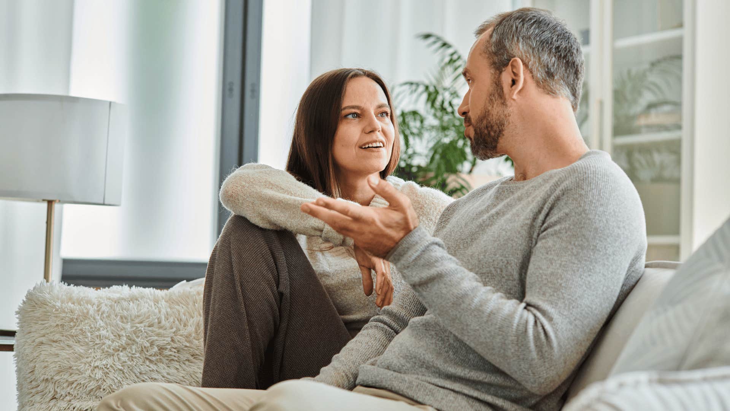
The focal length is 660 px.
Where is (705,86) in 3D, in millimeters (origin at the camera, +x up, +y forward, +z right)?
(529, 2916, 1512)

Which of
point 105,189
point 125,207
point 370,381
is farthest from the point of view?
point 125,207

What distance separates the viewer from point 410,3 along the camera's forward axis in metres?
3.40

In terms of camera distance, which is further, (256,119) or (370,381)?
(256,119)

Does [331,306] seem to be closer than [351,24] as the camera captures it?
Yes

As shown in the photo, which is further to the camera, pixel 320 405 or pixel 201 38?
pixel 201 38

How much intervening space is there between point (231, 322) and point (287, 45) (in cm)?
214

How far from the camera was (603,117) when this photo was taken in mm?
3191

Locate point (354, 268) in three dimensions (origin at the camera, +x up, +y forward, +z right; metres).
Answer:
(-0.16, 1.64, -0.03)

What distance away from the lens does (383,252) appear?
100 centimetres

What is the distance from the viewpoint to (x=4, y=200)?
275cm

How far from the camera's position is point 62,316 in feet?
5.64

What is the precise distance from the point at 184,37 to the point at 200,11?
15 centimetres

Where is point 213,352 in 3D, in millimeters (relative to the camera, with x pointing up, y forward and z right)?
(-317, 1415, -326)

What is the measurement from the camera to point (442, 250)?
0.98 meters

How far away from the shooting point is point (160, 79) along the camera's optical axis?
316 cm

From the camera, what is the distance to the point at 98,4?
10.2 ft

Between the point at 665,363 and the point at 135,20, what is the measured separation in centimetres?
311

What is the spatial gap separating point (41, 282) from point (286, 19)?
1916 millimetres

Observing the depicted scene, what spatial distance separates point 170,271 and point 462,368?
2.38 m

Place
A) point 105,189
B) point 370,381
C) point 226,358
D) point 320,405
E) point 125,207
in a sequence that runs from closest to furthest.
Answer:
point 320,405 < point 370,381 < point 226,358 < point 105,189 < point 125,207

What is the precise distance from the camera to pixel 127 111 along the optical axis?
2.89 metres

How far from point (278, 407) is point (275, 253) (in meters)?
0.68
